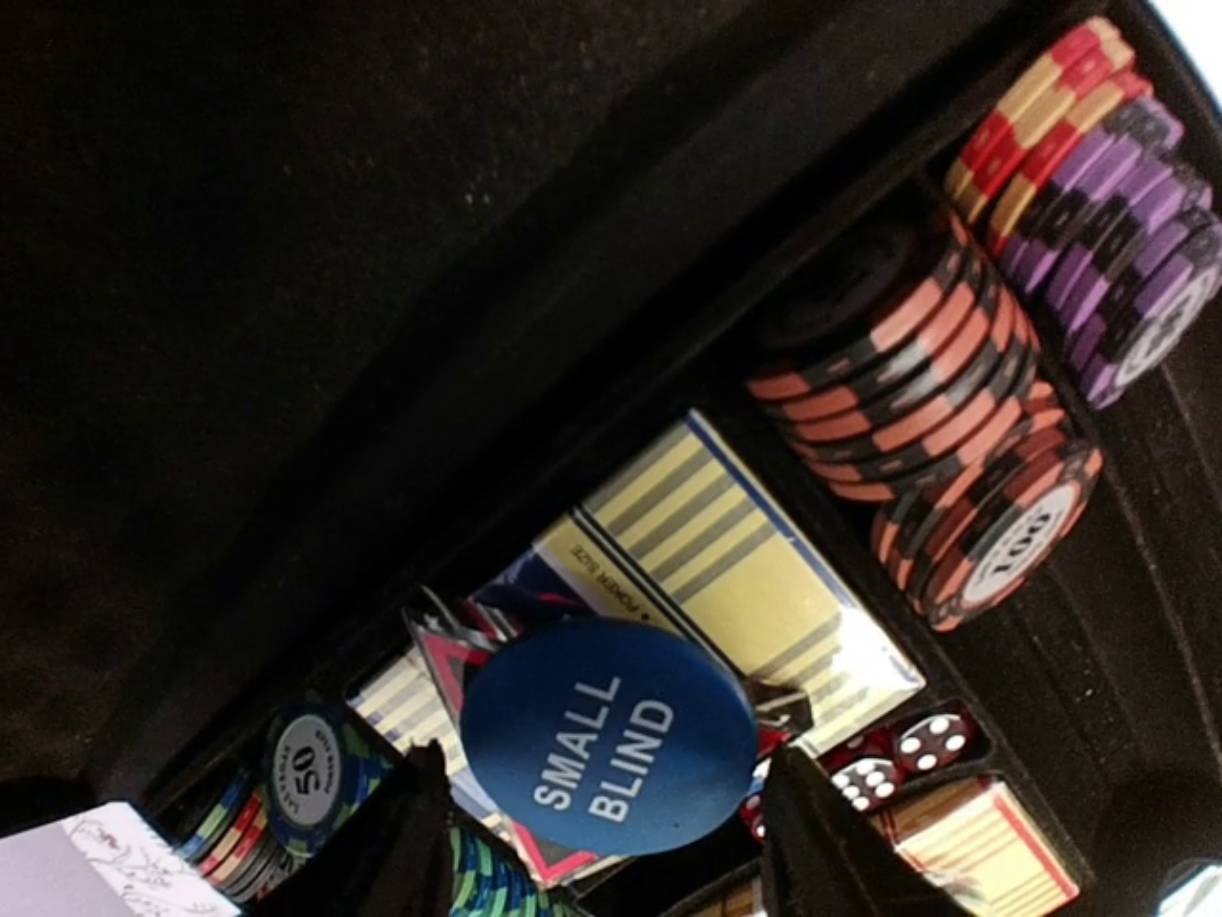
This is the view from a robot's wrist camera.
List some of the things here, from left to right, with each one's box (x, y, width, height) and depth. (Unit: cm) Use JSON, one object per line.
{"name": "green poker chip", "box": [263, 695, 106, 163], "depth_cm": 12.4}
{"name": "green poker chip", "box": [451, 827, 26, 90], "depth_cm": 12.3}
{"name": "red die", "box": [823, 730, 80, 82], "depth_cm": 11.1}
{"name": "red die", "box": [894, 711, 84, 65], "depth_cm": 10.8}

